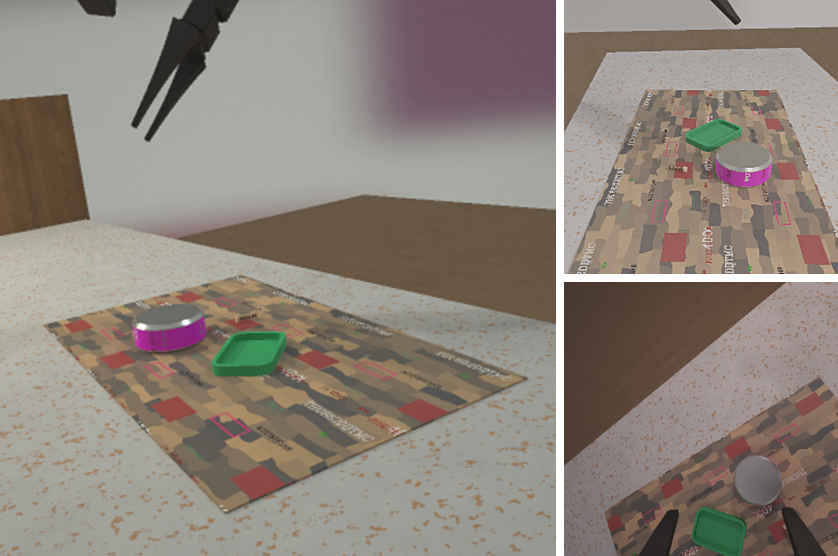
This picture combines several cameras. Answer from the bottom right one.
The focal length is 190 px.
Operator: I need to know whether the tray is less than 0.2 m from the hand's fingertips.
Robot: no
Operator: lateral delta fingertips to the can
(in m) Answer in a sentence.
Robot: With respect to the gripper tips, the lateral displacement of the can is 0.05 m right.
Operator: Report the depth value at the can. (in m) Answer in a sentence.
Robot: The can sits 0.33 m from the camera.
